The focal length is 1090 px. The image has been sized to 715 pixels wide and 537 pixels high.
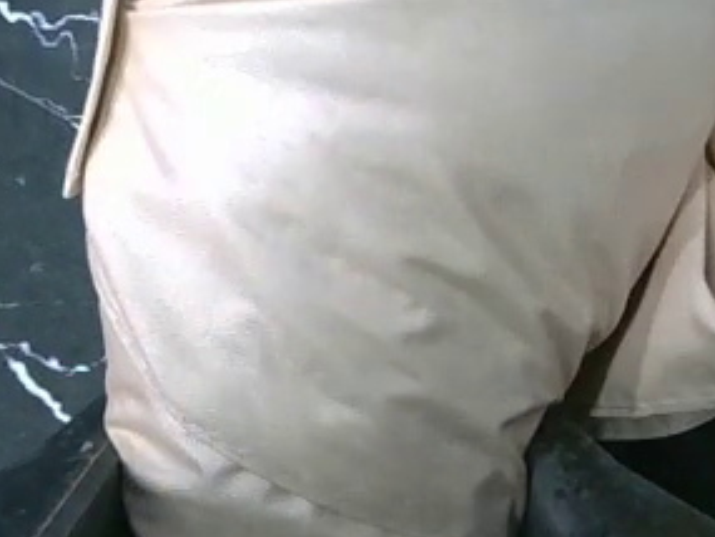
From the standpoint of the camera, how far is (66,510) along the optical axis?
9.6 cm

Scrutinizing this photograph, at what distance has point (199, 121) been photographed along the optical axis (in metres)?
0.097

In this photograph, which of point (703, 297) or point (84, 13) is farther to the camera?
point (84, 13)

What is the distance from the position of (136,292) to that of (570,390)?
0.156 feet

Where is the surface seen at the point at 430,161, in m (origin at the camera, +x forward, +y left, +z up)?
(0.094, -0.006, 0.009)

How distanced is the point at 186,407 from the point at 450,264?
0.028 m

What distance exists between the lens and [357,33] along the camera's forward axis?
92mm

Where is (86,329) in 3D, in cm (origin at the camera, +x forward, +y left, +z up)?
(17.9, 4.5, -1.0)

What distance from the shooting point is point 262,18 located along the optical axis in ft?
0.307

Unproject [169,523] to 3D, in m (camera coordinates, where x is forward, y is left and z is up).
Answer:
(0.104, 0.018, -0.024)

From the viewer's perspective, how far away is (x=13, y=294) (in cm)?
18.5

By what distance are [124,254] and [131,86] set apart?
0.052ft

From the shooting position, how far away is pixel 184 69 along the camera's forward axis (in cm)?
9.7

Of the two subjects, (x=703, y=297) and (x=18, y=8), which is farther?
(x=18, y=8)

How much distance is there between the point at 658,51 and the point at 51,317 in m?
0.119

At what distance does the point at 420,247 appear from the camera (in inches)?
3.77

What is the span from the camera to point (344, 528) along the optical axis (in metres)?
0.102

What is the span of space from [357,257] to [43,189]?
0.099 metres

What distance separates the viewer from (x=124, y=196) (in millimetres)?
102

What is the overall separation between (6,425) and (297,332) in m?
0.110

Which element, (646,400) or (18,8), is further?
(18,8)
